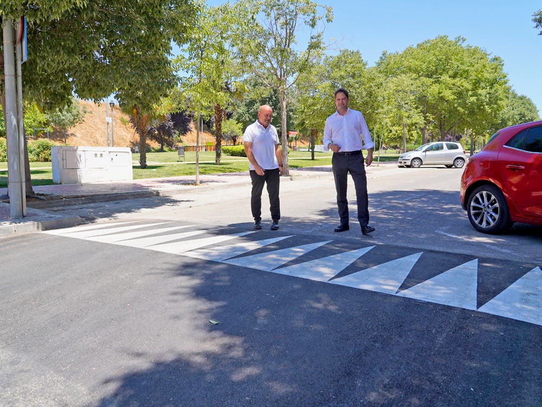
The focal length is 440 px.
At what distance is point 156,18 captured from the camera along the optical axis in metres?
9.27

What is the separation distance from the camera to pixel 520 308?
3.51 metres

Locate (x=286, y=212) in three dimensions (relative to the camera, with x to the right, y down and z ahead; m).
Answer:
(0.33, 0.19, 9.01)

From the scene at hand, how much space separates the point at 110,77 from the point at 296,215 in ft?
15.8

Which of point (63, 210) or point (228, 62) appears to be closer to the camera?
point (63, 210)

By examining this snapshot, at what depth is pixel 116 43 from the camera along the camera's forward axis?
9.10 meters

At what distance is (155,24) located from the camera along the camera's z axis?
9.14 meters

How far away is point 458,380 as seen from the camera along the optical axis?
2.50 meters

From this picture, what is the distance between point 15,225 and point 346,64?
21198 mm

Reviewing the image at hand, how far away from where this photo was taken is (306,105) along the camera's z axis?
26.3m

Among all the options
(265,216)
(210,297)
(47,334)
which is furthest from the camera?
(265,216)

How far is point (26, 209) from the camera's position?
8.39 metres

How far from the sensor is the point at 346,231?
6.77 meters

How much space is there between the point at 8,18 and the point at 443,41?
45483 millimetres

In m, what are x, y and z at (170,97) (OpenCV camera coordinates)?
(-3.60, -3.79, 15.57)

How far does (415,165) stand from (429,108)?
15199mm

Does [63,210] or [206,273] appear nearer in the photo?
[206,273]

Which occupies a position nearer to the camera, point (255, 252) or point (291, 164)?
point (255, 252)

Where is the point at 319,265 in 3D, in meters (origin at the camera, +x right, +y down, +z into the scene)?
(0.53, 0.68, 4.80)

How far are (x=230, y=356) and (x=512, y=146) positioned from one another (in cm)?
524

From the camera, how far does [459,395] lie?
236 cm

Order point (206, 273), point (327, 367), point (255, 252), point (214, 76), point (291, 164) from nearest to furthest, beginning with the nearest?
point (327, 367) < point (206, 273) < point (255, 252) < point (214, 76) < point (291, 164)

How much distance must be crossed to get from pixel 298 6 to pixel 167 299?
17.2 metres
